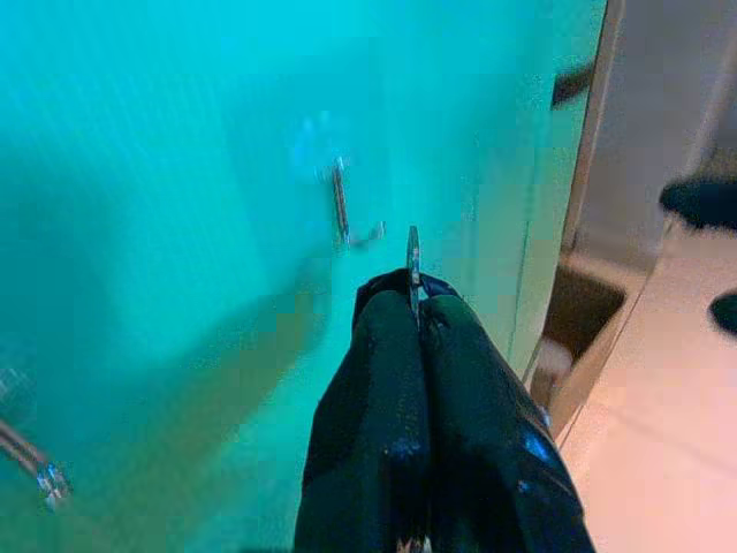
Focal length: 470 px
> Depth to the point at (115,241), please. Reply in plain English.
The point at (115,241) lies at roughly 81 millimetres from the camera.
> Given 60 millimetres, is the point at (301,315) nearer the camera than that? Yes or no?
No
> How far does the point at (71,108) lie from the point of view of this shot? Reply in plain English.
The point at (71,108) appears at a camera distance of 70 millimetres.
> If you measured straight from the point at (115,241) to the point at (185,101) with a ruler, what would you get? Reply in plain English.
The point at (115,241) and the point at (185,101) sit about 27 millimetres from each other.
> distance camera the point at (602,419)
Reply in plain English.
From where the picture was taken, the point at (602,419) is about 902 millimetres away.
